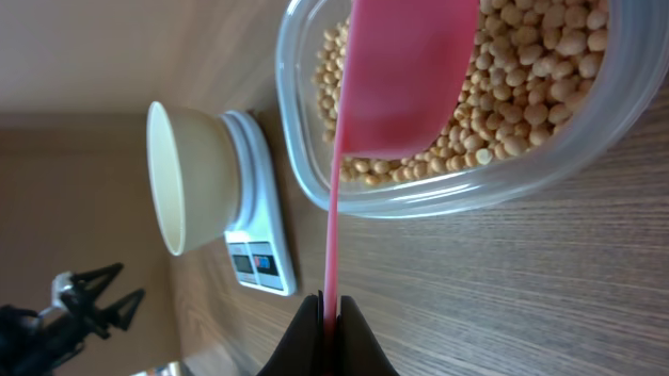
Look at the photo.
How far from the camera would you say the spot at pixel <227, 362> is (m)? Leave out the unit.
0.647
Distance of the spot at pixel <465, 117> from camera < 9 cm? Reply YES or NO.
NO
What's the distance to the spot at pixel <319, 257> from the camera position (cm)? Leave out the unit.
32.8
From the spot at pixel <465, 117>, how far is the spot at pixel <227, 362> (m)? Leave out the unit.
0.666
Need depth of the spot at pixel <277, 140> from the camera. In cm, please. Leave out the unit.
36.8
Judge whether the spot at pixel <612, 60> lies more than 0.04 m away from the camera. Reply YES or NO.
YES
